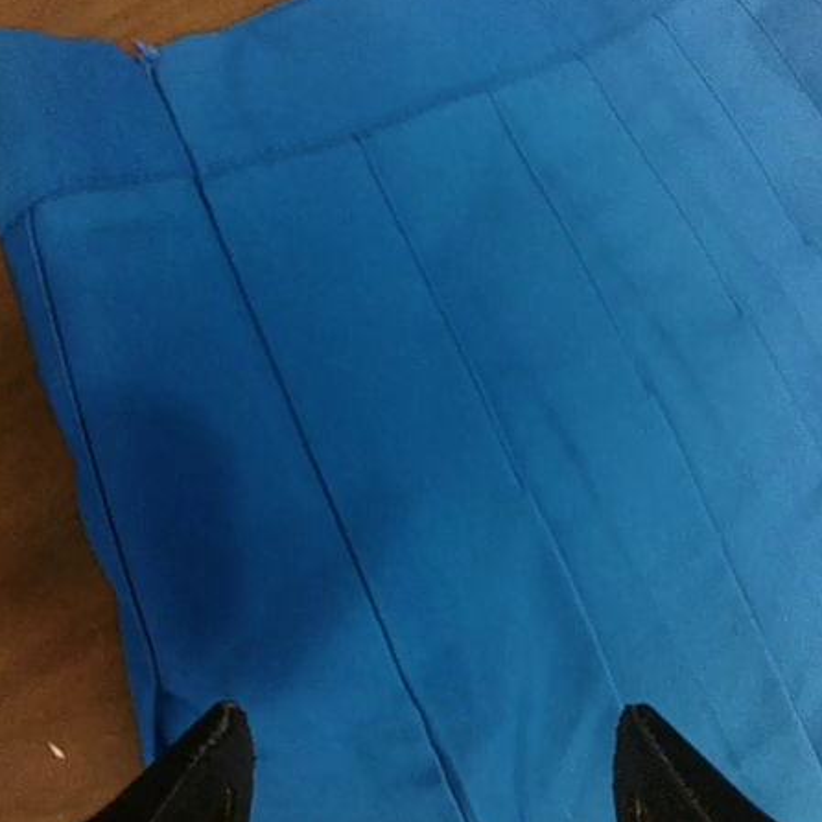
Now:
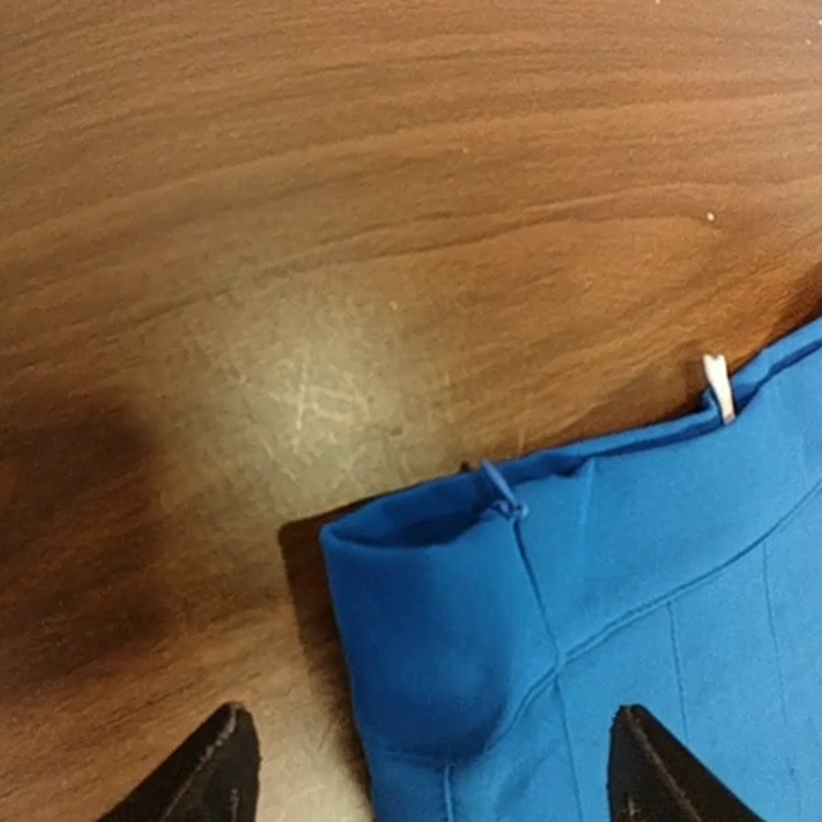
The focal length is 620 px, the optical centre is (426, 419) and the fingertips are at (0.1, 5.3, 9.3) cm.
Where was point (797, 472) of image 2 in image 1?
[532, 33]
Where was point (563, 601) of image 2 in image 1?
[204, 124]
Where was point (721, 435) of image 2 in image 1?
out of view
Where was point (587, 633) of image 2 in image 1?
[238, 150]
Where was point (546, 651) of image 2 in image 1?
[178, 159]
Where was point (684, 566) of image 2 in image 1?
[373, 104]
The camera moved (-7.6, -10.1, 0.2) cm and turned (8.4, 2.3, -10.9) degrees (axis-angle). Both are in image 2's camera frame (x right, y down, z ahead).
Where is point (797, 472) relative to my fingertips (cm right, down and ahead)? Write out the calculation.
Match in image 1: (532, 33)
Lens distortion: too large to triangulate
Depth by eye ≈ 17.6 cm
Right of the camera ≈ 12.0 cm
Down from the camera ≈ 1.7 cm
From the fingertips = (right, down, depth) − fingertips = (12.0, 1.7, 17.6) − (0.1, 5.3, 9.3) = (11.9, -3.6, 8.3) cm
If I closed now, would that point be between the fingertips? no
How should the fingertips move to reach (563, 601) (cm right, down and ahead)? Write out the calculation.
Match in image 1: (204, 124)
Lens distortion: too large to triangulate
Depth by eye ≈ 13.9 cm
Right of the camera ≈ 3.2 cm
Down from the camera ≈ 4.3 cm
From the fingertips = (right, down, depth) − fingertips = (3.2, 4.3, 13.9) − (0.1, 5.3, 9.3) = (3.1, -1.0, 4.6) cm
If I closed now, would that point be between the fingertips? no
